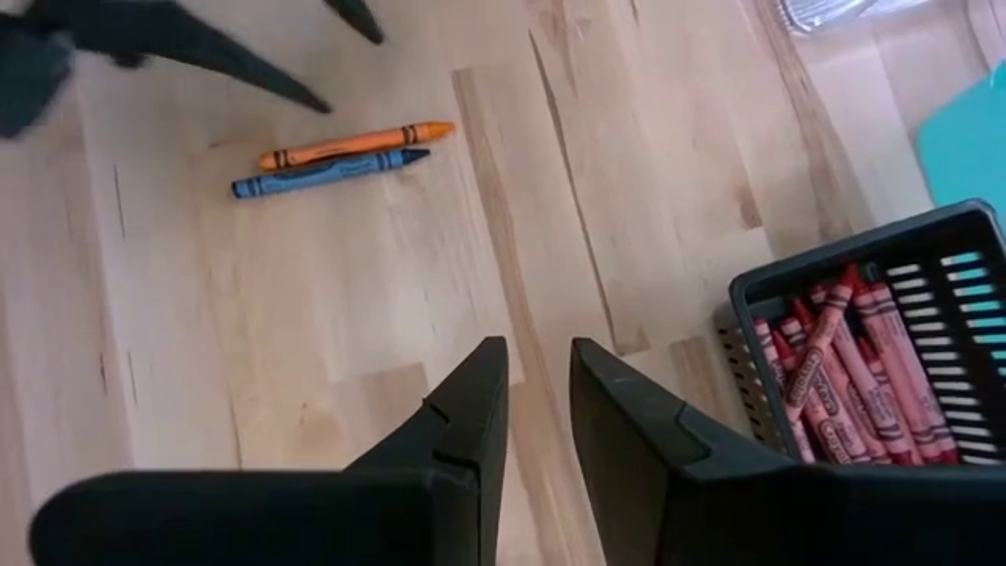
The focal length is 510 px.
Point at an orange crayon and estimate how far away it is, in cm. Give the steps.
Position in the image: (425, 132)
Edge pixels: (259, 163), (452, 127)
Size in pixels = √((452 - 259)² + (163 - 127)²) = 196 px
Real size ≈ 9.1 cm
Distance = focal length · real size / size in pixels = 510 · 9.1 / 196 = 23.7 cm
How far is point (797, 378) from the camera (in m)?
0.224
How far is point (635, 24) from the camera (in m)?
0.260
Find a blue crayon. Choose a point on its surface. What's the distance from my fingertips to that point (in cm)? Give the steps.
Where the fingertips would meet: pixel (548, 366), depth ≈ 10.9 cm
Blue crayon: pixel (285, 181), depth ≈ 23.7 cm
Forward = object depth - fingertip depth = 23.7 - 10.9 = 12.8 cm
Right of the fingertips ≈ -11.0 cm
Down from the fingertips ≈ -6.4 cm
Distance = √(forward² + right² + down²) = √(12.8² + (-11.0)² + (-6.4)²) = 18.0 cm
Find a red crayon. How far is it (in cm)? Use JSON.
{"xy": [882, 291], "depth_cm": 23.6}
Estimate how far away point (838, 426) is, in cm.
22.8
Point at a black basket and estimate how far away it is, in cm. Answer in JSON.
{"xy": [937, 257], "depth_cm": 21.6}
